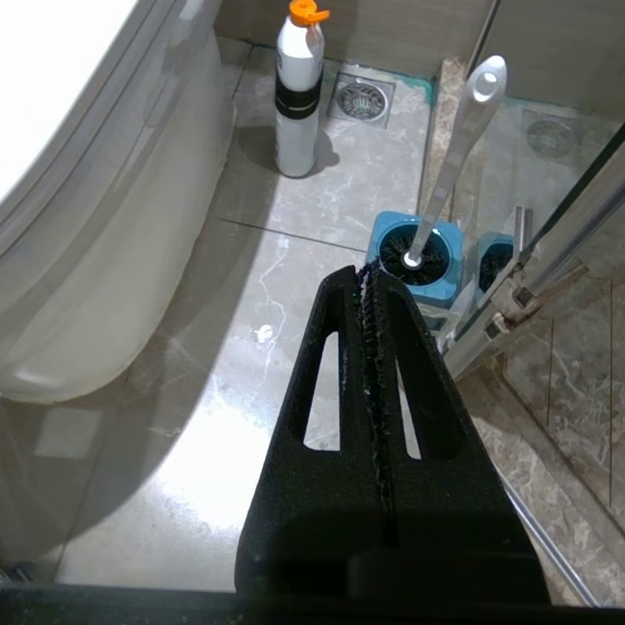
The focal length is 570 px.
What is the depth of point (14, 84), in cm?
33.9
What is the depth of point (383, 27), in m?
0.876
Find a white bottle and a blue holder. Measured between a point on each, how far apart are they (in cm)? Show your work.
White bottle: at (300, 44), depth ≈ 64.8 cm
Blue holder: at (436, 293), depth ≈ 59.9 cm
Difference across the image ≈ 32.2 cm
Depth difference = 64.8 - 59.9 = 4.9 cm
Total distance = sqrt(difference across the image^2 + depth difference^2) = sqrt(32.2^2 + 4.9^2) = 32.6 cm
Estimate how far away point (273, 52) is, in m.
0.949
